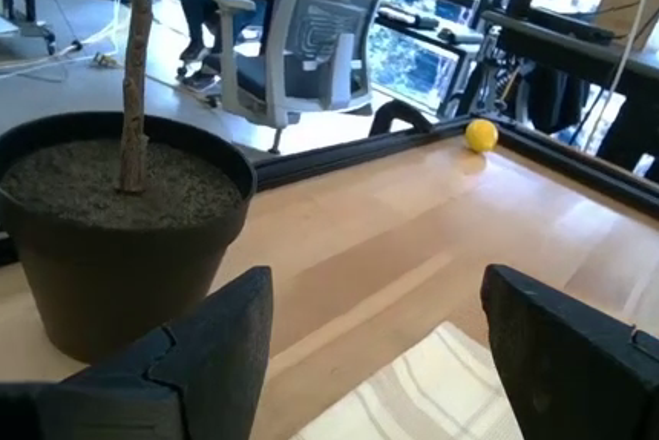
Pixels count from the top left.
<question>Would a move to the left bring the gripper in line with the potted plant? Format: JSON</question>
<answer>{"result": true}</answer>
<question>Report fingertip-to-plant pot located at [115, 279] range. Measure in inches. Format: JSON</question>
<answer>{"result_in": 5.3}</answer>
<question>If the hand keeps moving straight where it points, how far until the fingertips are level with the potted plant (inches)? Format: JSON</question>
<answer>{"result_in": 4.1}</answer>
